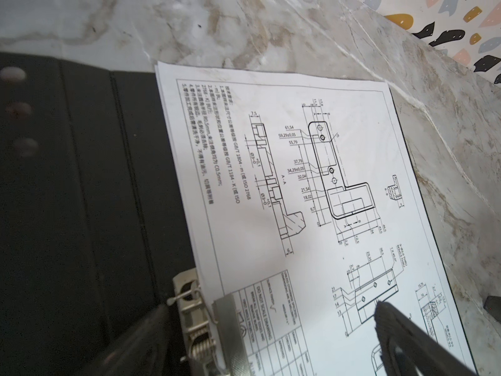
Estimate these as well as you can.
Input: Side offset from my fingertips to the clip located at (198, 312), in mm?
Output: 33 mm left
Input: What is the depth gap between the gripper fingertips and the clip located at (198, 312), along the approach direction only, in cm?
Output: 0.6 cm
